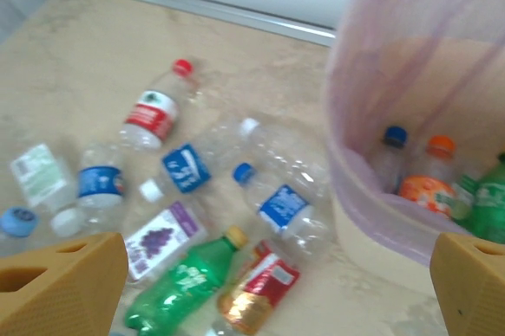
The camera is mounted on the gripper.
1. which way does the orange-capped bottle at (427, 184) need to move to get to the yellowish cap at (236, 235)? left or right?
left
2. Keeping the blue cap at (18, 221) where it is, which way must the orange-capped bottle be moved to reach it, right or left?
left
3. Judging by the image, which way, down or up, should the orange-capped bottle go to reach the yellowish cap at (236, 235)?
down
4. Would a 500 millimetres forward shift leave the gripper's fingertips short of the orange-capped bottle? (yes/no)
no
